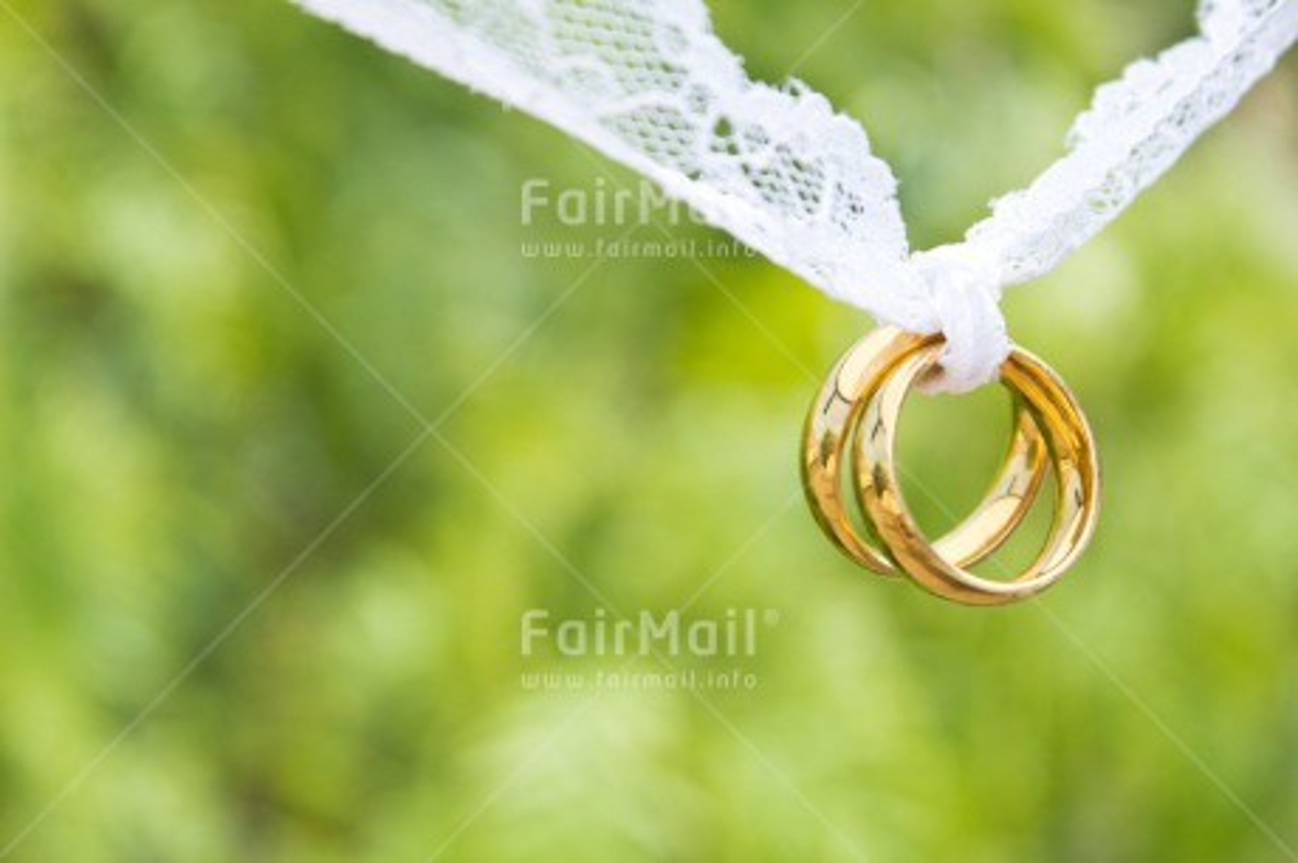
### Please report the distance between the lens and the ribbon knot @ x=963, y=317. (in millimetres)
264

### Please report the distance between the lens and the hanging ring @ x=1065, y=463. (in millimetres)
277

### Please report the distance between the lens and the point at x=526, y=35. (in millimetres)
258

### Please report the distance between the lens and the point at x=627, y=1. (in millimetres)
267

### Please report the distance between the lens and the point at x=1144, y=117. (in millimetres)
286

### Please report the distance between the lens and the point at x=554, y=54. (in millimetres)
258

